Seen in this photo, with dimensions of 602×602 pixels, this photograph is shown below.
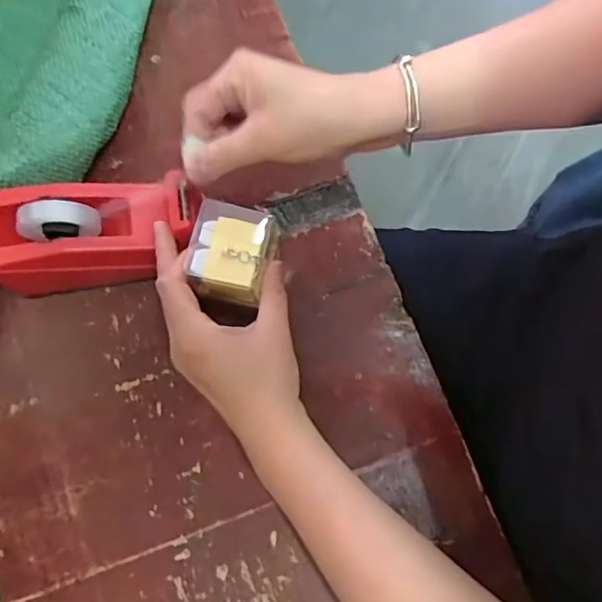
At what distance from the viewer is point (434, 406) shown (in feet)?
1.281

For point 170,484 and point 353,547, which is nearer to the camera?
point 353,547

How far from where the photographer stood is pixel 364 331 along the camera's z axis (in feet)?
1.323

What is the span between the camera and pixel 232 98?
1.049ft

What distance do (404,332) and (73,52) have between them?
1.070ft

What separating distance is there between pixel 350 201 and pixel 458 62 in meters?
0.133

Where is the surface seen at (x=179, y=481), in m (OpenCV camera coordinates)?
(-0.086, 0.128, 0.378)

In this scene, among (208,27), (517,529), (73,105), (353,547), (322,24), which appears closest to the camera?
(353,547)

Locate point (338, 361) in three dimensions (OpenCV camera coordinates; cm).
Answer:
(2.8, 4.5, 39.9)

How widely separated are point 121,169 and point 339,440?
273mm

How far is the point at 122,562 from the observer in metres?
0.363

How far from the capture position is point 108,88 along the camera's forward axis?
0.410m

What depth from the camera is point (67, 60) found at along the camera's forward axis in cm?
40.1

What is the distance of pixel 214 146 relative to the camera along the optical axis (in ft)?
1.059

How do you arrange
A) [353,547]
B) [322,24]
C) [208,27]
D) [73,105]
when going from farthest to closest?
[322,24] → [208,27] → [73,105] → [353,547]

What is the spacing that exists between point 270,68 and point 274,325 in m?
0.156

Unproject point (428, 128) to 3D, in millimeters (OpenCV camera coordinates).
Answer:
(79, -107, 336)

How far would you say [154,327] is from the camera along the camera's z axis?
404 millimetres

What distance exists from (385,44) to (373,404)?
121.9cm

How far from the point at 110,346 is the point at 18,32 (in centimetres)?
29.8

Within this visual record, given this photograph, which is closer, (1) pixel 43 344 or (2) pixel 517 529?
(2) pixel 517 529

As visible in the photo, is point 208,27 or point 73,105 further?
point 208,27

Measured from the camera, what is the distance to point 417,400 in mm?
392
